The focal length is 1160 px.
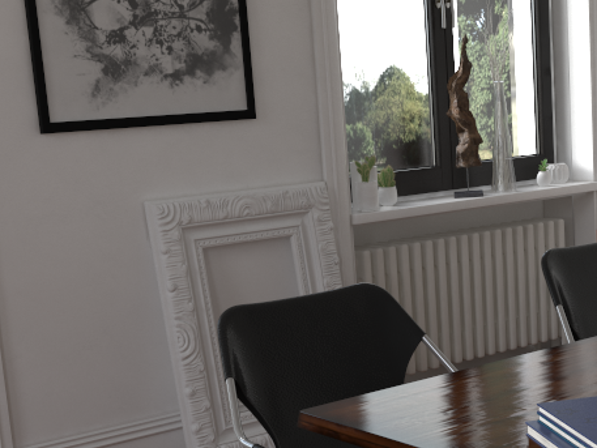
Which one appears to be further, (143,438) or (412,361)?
(412,361)

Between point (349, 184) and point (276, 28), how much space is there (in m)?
0.73

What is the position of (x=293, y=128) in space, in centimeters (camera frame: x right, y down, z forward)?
(-2, -39, 480)

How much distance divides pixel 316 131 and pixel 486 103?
4.14ft

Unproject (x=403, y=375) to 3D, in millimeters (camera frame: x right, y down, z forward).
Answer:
(290, 421, 3191)

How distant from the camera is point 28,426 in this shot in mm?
4209

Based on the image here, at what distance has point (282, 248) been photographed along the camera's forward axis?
15.7ft

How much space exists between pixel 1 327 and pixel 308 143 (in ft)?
4.83

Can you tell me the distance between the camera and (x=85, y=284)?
170 inches

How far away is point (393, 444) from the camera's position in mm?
2106

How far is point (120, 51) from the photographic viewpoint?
4350 millimetres

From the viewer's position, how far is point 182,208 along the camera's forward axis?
4.46 meters

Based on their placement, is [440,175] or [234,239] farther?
[440,175]

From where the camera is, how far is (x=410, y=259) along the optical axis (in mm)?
5374

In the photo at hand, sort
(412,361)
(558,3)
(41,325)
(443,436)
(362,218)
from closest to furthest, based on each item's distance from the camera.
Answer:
(443,436) < (41,325) < (362,218) < (412,361) < (558,3)

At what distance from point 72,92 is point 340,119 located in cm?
117

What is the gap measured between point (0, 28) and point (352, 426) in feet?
8.02

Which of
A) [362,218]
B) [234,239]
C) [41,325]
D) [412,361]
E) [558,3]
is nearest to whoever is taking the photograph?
[41,325]

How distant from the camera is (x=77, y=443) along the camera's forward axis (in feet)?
14.1

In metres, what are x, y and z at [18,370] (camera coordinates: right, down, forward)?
(-1.00, 0.53, 4.19)

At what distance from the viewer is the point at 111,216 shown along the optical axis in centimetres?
437

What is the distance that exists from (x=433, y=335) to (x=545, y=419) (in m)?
3.40

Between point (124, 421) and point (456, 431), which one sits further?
point (124, 421)
